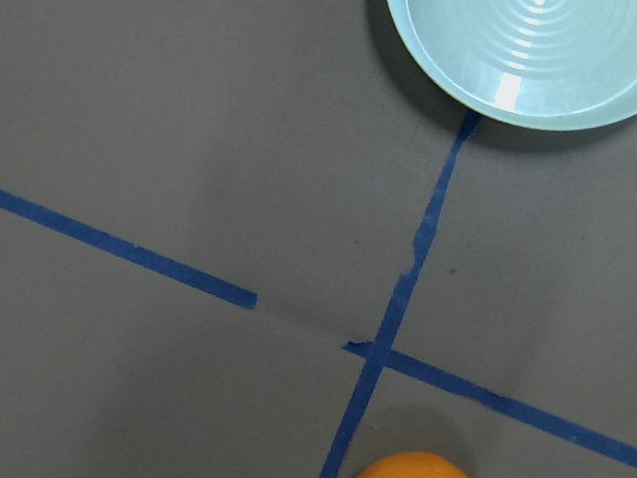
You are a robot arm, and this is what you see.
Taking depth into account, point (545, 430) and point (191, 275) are 208 mm apart.
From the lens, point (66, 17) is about 325 mm away.
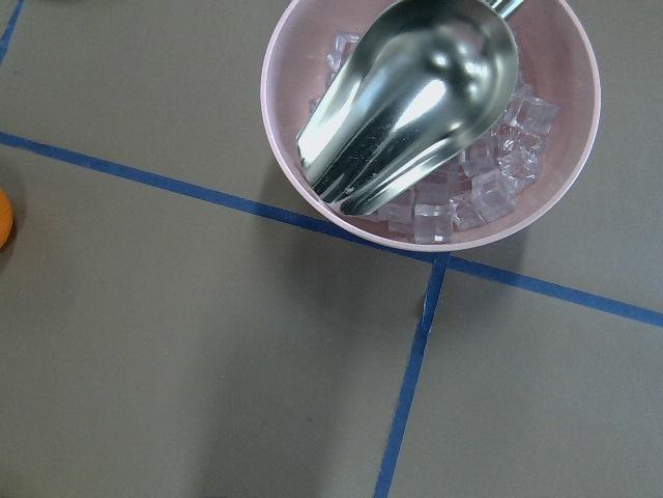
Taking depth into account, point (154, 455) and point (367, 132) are 273 mm apart.
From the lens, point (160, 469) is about 345 mm away.
